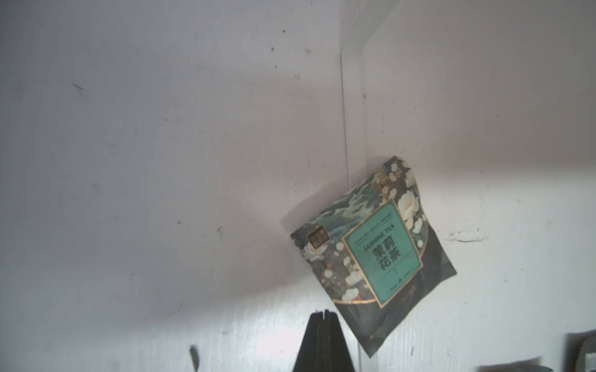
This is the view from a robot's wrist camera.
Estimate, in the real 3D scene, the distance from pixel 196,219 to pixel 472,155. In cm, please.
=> Roughly 18.0 centimeters
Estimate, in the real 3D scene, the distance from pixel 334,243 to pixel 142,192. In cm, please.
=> Roughly 9.5 centimeters
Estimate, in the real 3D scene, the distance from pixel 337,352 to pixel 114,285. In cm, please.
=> Roughly 10.3 centimeters
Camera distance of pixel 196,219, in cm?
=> Roughly 10.2 centimeters
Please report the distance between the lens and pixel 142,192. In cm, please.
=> Roughly 9.6 centimeters
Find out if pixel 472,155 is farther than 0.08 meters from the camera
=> Yep
